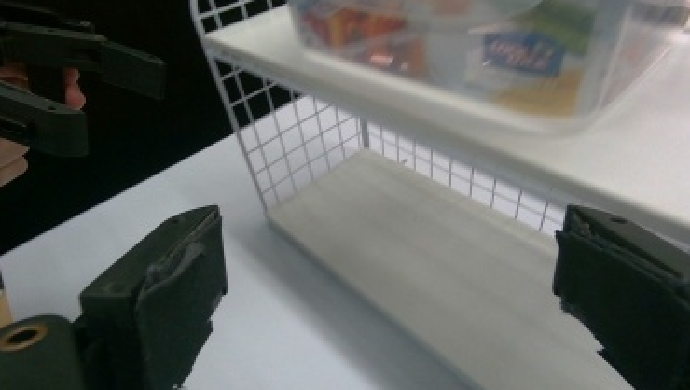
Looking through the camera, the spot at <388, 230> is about 15in away.
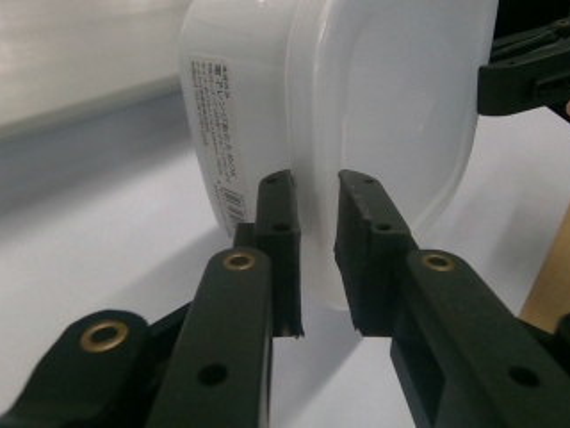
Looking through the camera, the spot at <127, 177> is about 8in away.
